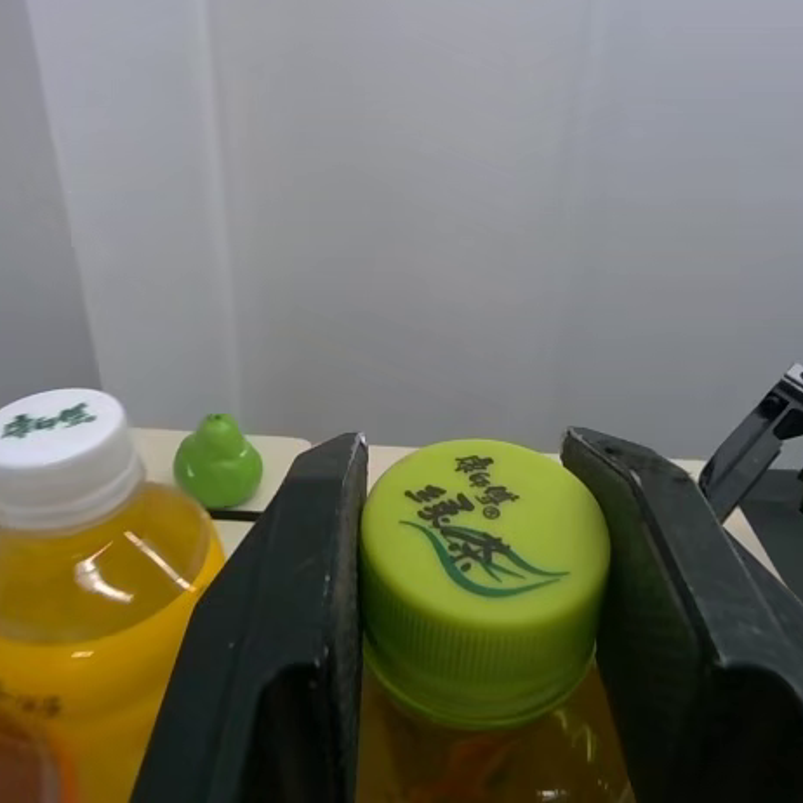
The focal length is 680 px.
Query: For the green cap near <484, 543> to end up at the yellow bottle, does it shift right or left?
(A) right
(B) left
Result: B
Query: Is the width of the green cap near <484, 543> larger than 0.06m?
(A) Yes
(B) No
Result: B
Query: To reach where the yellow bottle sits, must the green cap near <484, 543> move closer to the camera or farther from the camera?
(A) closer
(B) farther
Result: B
